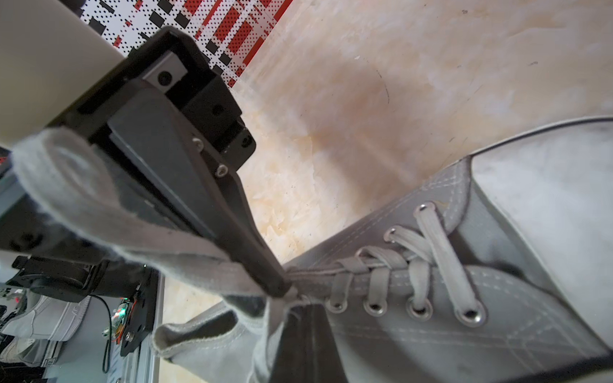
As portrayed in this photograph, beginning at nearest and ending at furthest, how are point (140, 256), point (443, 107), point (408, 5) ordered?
point (140, 256)
point (443, 107)
point (408, 5)

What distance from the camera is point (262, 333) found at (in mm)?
86

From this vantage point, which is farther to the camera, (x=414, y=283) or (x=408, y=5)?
(x=408, y=5)

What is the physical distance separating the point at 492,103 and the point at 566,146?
7.5 centimetres

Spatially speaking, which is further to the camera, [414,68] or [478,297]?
[414,68]

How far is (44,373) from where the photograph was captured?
0.600 metres

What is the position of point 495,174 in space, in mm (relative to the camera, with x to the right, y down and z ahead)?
(76, -6, 98)

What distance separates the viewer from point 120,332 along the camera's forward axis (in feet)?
1.182

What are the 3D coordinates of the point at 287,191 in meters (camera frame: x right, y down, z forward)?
(-0.020, 0.000, 0.250)

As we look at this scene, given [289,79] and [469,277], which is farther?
[289,79]

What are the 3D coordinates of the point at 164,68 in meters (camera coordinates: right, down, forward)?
(-0.063, -0.051, 0.105)

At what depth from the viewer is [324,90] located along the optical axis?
0.910 feet

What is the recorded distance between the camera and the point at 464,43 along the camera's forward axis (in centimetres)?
17.9

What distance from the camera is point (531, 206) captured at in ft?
0.281

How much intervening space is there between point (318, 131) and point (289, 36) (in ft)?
0.840

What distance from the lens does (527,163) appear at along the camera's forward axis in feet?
0.305

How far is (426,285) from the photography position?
0.310 feet

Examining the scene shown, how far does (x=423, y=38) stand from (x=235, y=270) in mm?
232

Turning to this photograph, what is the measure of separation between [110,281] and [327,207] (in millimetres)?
349

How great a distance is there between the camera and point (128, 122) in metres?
0.085

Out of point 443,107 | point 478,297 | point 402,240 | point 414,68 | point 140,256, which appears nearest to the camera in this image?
point 140,256

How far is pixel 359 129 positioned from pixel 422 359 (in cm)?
16.6

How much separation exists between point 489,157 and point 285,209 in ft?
0.562
